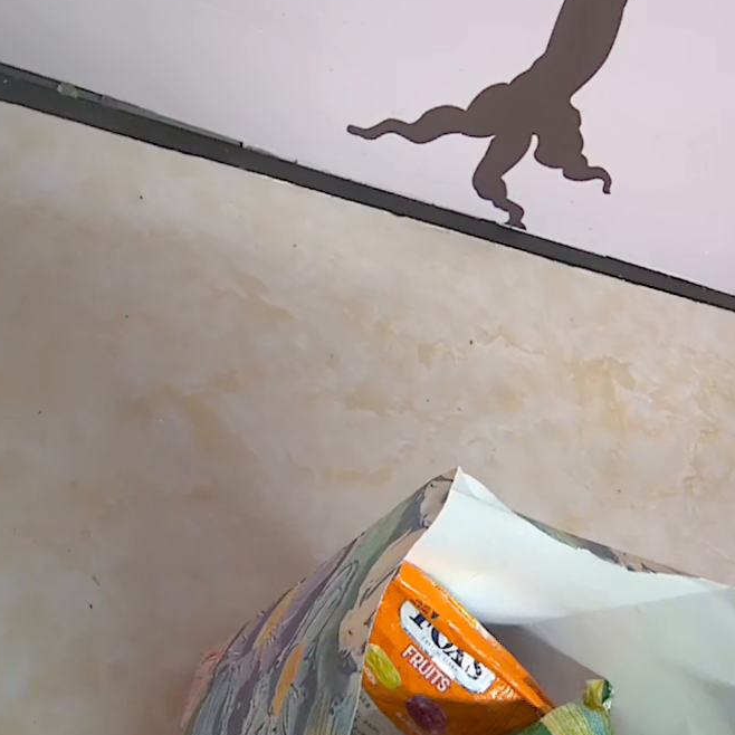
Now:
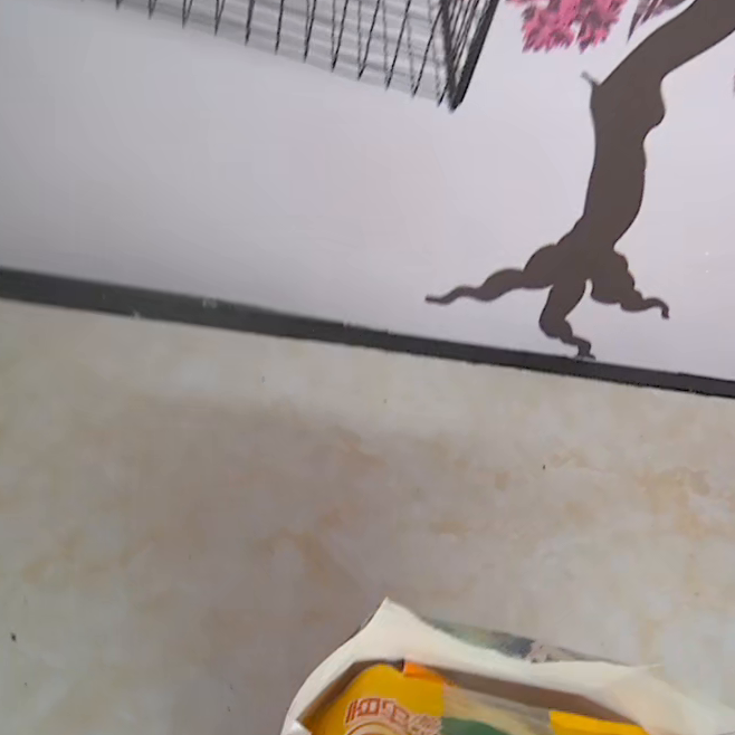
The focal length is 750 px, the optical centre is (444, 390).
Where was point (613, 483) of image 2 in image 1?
[541, 367]
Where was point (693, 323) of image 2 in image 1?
[630, 202]
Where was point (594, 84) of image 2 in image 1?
out of view
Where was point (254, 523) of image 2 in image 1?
[126, 377]
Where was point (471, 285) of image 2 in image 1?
[403, 120]
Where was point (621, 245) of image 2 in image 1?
[578, 98]
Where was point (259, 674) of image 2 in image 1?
[133, 563]
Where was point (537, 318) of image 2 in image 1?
[471, 173]
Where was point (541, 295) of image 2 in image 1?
[479, 145]
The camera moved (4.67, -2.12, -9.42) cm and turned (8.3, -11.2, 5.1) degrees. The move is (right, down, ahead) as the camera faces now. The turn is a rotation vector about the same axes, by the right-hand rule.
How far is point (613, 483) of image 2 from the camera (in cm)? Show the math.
Same point in image 1: (541, 367)
Lens distortion: small
Corrected for the turn = (541, 367) rotated by (-8.3, 11.2, -5.1) degrees = (699, 462)
Shift in x = 699 - 613 = 86 px
Pixels from centre = 699 - 444 = 255 px
Depth = (focal length * move right - pixels from centre * move ahead) / shift = (750 * 4.67 - 255 * (-9.42)) / 86 = (3502.5 - (-2402.1)) / 86 = 5904.6 / 86 = 68.7 cm
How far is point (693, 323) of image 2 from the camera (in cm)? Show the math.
Same point in image 1: (630, 202)
Lens distortion: small, but non-square pixels can throw off triangulation
Depth ≈ 78.0 cm
